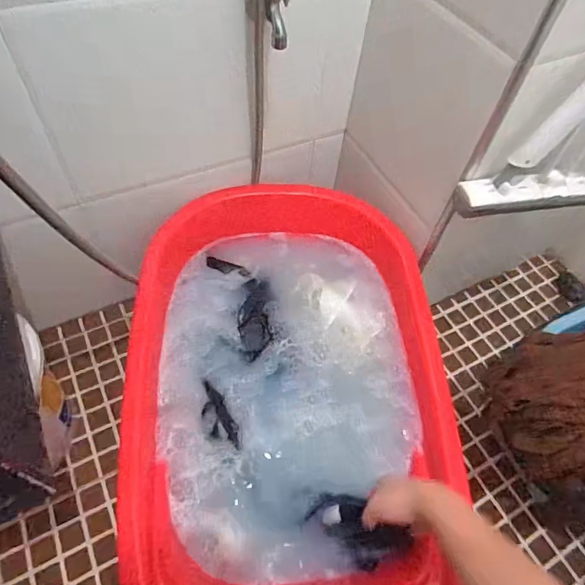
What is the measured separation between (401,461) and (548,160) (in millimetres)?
482

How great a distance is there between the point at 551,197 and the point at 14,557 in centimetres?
99.7

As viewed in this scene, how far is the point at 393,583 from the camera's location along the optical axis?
0.54 meters

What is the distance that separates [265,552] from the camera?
1.949 feet

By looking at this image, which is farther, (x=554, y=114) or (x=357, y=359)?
(x=357, y=359)

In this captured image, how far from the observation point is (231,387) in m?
0.71

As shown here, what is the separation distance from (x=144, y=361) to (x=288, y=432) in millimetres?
244

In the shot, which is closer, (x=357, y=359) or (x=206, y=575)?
(x=206, y=575)

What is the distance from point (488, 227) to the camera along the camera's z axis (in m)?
1.13

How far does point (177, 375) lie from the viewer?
2.362 ft

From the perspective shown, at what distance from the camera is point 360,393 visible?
2.360ft

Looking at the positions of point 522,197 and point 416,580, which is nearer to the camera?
point 416,580

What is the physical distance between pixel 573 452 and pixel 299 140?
68.0cm

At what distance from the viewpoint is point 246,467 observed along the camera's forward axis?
0.65m

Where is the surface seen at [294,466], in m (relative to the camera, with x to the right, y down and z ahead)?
(0.002, 0.253, 0.652)

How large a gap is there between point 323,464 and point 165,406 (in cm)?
25.8

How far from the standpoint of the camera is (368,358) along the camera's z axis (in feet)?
2.50

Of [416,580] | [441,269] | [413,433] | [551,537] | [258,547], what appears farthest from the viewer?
[441,269]

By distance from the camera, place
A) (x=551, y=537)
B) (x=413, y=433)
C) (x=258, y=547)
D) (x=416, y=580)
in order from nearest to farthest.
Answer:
(x=416, y=580), (x=258, y=547), (x=413, y=433), (x=551, y=537)

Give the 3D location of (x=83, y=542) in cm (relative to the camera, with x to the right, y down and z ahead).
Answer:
(-34.0, 40.7, 73.6)

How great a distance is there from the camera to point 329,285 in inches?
33.25

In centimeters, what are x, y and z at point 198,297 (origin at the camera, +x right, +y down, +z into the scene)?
(-17.1, 0.8, 81.1)

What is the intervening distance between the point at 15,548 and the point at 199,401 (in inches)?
15.10
